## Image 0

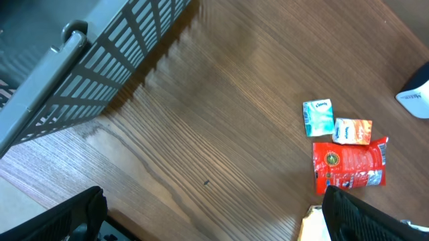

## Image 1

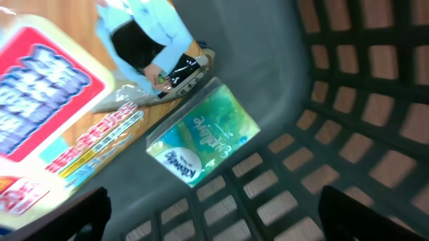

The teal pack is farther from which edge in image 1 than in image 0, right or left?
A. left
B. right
B.
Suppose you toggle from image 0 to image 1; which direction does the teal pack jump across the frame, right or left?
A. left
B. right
A.
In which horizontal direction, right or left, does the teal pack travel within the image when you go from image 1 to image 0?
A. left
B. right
B.
